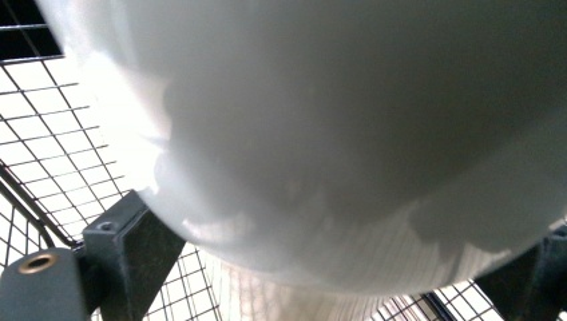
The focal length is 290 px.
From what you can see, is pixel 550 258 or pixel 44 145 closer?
pixel 550 258

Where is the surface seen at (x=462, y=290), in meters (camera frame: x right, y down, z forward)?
(0.121, 0.088, 0.195)

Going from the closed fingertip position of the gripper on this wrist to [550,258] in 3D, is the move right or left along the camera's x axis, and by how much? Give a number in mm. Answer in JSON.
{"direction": "right", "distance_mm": 46}

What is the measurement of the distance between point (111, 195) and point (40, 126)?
0.426 ft

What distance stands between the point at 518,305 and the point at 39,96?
42.2cm

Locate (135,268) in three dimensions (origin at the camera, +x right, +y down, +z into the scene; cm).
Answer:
(-3.4, 2.5, 6.7)

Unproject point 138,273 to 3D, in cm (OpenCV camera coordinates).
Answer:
(-3.4, 2.7, 6.8)

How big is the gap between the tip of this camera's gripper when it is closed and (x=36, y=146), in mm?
283

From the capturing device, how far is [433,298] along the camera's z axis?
18.7 cm

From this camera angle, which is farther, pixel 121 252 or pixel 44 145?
pixel 44 145

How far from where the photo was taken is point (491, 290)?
2.85 inches

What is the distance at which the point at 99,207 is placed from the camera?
226 mm

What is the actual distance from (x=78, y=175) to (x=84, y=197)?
28 mm

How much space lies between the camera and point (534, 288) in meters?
0.06

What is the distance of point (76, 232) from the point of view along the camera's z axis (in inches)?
8.25

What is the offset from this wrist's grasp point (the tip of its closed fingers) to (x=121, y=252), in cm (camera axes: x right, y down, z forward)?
(-4.4, 1.3, -5.0)

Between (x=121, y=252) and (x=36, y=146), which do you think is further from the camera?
(x=36, y=146)

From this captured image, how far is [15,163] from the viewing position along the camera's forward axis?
24.2 cm

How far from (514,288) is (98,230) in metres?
0.09

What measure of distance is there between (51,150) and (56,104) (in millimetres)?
76

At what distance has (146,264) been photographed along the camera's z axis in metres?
0.07

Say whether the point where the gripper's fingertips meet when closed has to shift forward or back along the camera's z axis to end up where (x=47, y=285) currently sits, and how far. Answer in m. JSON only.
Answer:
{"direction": "back", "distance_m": 0.059}

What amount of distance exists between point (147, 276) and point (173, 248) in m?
0.01

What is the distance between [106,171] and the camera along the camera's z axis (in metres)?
0.25

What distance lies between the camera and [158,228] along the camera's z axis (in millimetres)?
76
